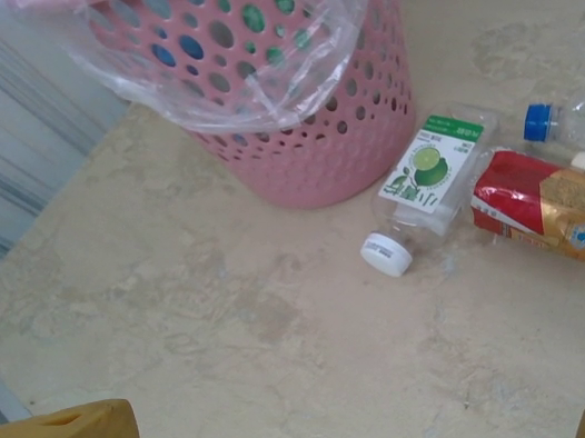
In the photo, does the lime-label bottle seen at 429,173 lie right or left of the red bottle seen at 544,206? Left.
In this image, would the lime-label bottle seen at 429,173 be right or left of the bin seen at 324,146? Right.
